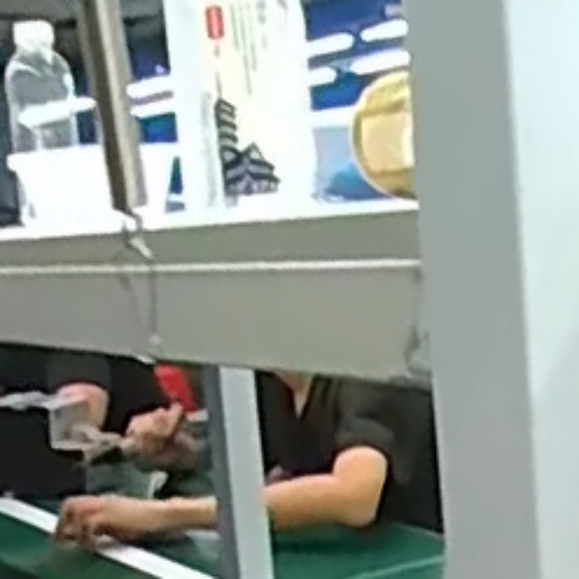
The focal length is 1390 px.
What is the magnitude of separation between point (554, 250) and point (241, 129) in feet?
1.558

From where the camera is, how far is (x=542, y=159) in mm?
327

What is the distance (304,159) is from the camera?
2.686ft

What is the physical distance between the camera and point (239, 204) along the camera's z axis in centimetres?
80.2

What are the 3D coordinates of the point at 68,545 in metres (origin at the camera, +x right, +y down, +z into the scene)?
(-0.268, 0.310, 1.666)

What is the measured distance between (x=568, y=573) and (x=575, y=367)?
51 millimetres

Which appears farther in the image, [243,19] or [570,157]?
[243,19]

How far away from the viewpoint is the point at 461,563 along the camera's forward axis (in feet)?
1.185

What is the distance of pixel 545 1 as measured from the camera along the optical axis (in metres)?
0.323

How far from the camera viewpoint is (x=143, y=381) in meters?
2.578

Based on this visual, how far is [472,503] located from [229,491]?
3.459ft

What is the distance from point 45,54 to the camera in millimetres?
1468

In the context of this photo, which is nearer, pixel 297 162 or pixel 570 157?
pixel 570 157

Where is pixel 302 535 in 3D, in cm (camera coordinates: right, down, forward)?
(1.4, 26.2, 145.8)

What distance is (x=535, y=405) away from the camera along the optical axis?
1.074 feet

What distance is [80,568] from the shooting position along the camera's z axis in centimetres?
169.6

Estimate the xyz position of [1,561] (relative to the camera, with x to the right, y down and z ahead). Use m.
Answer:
(-0.401, 0.378, 1.910)

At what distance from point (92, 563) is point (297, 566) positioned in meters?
0.362

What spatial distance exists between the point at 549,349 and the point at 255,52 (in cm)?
49.0

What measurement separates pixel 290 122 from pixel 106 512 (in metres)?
0.946
